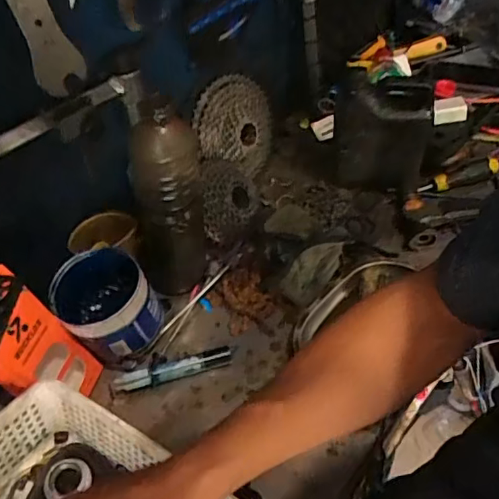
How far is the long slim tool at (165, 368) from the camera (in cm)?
60.8
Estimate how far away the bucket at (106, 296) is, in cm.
60.0
